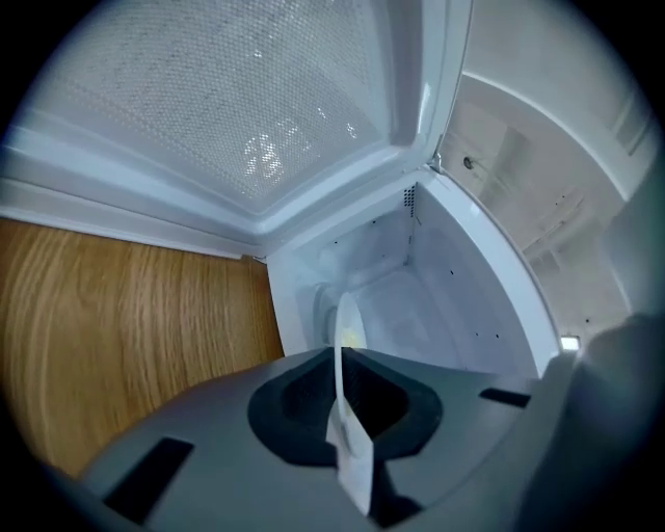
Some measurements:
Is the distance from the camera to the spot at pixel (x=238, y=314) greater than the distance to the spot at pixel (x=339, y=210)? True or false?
False.

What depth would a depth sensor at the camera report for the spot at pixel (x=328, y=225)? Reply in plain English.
17.4 cm.

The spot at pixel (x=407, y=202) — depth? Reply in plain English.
It's roughly 17.5 cm from the lens.

